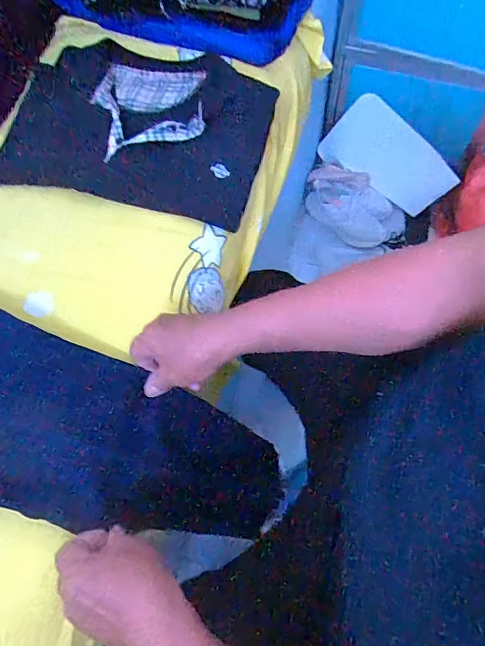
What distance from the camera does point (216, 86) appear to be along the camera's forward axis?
1.979 ft

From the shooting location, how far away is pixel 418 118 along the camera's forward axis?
1.088m

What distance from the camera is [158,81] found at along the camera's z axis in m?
0.606

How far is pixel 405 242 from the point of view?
123.9cm

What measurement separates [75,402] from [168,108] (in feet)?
1.332

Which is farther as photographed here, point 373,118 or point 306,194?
point 306,194

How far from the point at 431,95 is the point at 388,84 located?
0.108 meters

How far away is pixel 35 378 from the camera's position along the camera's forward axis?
1.539 feet

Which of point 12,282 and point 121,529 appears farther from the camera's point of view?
point 12,282

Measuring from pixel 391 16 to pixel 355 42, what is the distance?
92 mm

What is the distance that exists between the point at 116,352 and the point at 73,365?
51 millimetres

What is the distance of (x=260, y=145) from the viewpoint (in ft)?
2.122

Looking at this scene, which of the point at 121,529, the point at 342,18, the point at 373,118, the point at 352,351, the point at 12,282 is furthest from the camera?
the point at 373,118

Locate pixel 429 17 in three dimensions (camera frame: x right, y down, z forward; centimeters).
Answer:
(37.8, -61.9, 85.0)

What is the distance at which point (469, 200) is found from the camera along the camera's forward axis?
3.701 feet

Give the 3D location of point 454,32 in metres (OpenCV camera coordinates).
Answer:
(0.449, -0.615, 0.891)

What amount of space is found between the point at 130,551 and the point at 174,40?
694 mm

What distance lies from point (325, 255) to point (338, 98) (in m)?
0.414

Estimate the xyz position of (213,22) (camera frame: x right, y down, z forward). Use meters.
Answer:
(-0.042, -0.437, 0.615)

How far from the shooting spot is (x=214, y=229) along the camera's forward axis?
0.567 m

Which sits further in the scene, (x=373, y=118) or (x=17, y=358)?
(x=373, y=118)

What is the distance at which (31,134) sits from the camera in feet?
1.901

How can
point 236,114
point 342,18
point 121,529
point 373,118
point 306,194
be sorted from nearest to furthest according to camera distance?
point 121,529 < point 236,114 < point 342,18 < point 373,118 < point 306,194
